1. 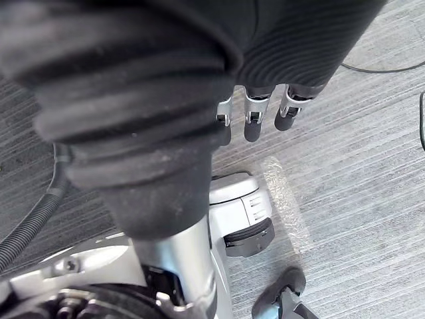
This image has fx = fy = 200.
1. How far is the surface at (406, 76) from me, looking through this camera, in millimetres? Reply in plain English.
The camera is separated from the surface at (406, 76) by 594 mm.
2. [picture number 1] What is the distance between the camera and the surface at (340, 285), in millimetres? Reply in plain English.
Along the camera's viewing axis, the surface at (340, 285) is 619 mm out.
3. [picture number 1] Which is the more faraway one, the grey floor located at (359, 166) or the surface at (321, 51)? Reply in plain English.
Checking the grey floor located at (359, 166) against the surface at (321, 51), the farther from the camera turns out to be the grey floor located at (359, 166).
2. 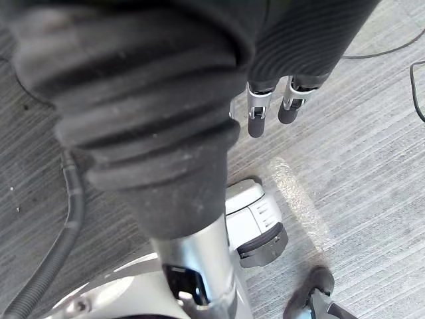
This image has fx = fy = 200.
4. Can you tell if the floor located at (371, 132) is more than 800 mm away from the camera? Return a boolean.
False
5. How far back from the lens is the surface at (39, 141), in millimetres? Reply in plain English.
The surface at (39, 141) is at a depth of 763 mm.
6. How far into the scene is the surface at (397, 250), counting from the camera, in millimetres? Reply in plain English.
From where the picture was taken, the surface at (397, 250) is about 580 mm away.
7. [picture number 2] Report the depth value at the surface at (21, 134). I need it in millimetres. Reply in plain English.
Relative to the camera, the surface at (21, 134) sits at a depth of 777 mm.
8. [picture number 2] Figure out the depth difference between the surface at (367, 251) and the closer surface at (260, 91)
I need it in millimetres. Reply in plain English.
The extra depth of the surface at (367, 251) over the surface at (260, 91) is 461 mm.
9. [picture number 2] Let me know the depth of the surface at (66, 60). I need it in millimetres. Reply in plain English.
In camera coordinates, the surface at (66, 60) has a depth of 63 mm.
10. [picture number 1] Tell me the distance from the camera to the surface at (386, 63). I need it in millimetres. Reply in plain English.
From the lens, the surface at (386, 63) is about 599 mm away.
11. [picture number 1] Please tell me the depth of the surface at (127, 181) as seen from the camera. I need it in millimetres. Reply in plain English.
The camera depth at the surface at (127, 181) is 57 mm.
